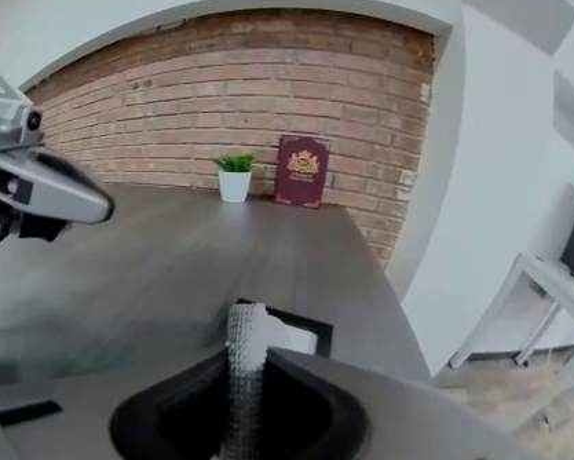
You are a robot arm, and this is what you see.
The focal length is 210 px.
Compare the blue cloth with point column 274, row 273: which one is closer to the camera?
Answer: Not in this picture
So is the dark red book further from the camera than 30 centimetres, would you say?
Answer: Yes
